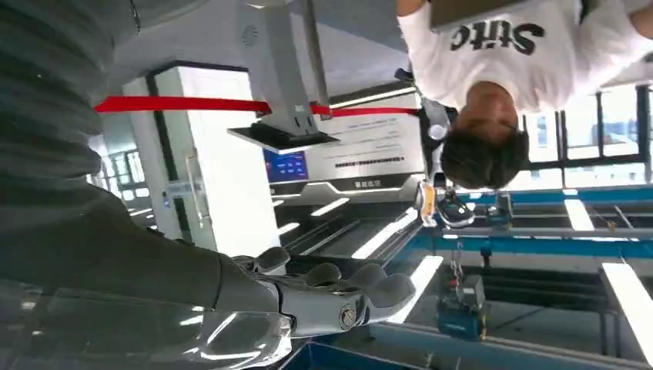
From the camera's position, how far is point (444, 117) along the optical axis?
179.0 centimetres

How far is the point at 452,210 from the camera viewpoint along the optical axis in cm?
213.9

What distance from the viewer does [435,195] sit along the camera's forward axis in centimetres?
215.4
